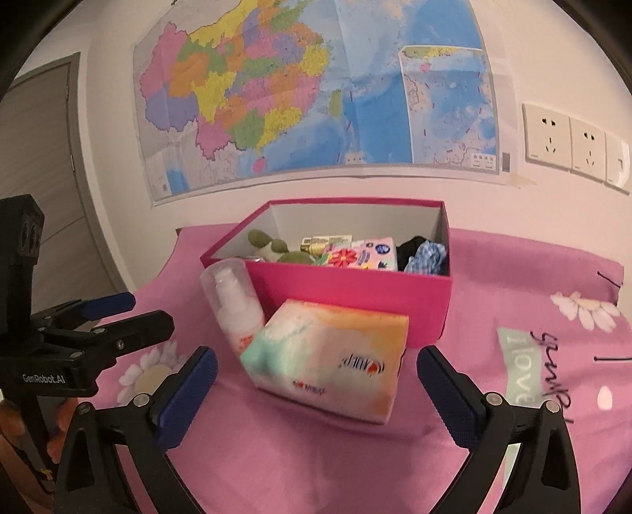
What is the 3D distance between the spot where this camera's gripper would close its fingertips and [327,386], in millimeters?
51

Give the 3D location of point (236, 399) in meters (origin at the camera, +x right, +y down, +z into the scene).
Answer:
(-0.080, 0.120, 0.210)

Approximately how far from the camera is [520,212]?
0.850ft

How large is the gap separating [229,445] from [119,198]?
1134 millimetres

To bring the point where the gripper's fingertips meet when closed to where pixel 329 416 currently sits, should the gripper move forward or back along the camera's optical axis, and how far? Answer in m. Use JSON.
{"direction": "forward", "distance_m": 0.053}

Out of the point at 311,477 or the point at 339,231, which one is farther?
the point at 339,231

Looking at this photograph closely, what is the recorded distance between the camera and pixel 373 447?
15.3cm

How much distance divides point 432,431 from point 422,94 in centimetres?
38.9

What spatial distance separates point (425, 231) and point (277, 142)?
287 millimetres

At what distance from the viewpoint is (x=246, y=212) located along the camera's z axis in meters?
0.495

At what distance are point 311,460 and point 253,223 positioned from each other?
328 millimetres

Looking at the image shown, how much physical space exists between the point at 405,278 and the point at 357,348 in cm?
6.7

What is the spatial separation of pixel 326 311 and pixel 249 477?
0.540 feet

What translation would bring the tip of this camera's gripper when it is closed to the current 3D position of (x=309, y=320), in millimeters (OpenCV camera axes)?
(-9, 1, 81)

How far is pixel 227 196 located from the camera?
49.4cm

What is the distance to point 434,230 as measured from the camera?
316mm

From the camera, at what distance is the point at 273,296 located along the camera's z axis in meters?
0.262

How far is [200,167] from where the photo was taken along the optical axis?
481mm

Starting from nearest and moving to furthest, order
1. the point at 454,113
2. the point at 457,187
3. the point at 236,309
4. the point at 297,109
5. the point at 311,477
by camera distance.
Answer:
1. the point at 311,477
2. the point at 236,309
3. the point at 454,113
4. the point at 457,187
5. the point at 297,109

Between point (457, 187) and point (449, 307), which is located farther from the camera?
point (457, 187)

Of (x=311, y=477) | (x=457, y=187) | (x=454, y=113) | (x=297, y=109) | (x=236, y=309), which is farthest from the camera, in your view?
(x=297, y=109)

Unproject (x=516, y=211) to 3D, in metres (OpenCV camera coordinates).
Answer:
(0.294, -0.099, 0.262)

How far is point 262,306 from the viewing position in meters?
0.283

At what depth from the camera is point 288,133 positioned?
1.170ft

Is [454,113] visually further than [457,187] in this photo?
No

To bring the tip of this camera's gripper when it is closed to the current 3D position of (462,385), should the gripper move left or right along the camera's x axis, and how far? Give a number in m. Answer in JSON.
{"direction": "right", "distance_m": 0.050}

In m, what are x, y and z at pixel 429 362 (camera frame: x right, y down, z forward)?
(0.047, 0.036, 0.091)
